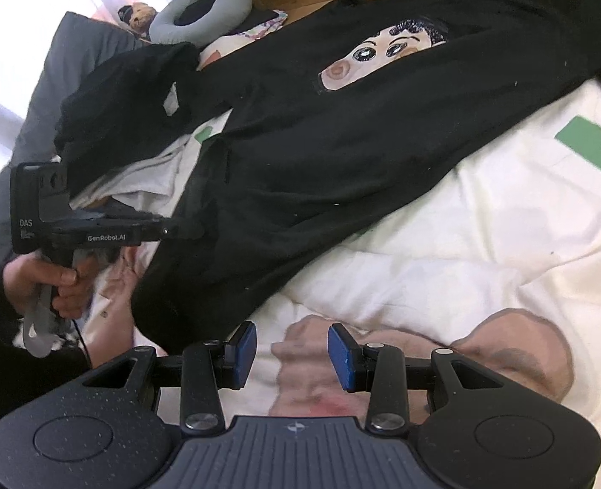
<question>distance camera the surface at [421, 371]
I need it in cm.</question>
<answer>8.6</answer>
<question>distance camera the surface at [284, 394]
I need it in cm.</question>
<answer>22.9</answer>
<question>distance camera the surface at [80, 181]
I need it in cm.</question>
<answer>50.7</answer>
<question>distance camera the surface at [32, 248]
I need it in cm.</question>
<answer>23.0</answer>
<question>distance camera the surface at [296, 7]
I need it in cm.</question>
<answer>68.2</answer>
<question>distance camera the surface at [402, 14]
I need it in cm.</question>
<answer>34.3</answer>
